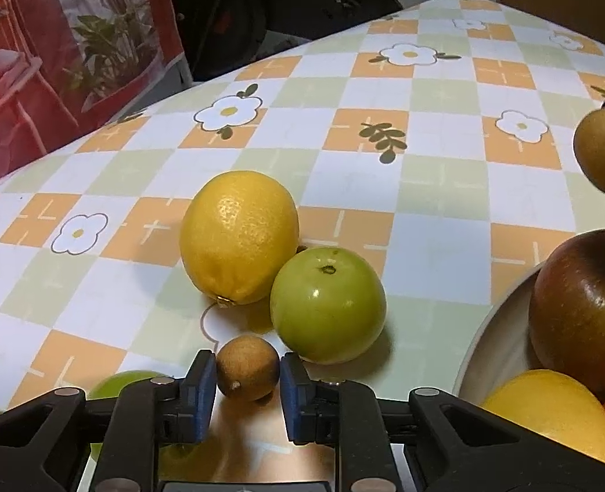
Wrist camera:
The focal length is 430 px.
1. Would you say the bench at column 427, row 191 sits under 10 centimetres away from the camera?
nope
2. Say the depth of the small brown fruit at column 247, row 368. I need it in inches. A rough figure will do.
about 6 inches
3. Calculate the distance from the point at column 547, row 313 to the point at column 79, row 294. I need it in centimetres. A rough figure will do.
about 23 centimetres
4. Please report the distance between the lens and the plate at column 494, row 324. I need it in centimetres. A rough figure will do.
about 16 centimetres
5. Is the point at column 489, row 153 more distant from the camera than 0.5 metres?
nope
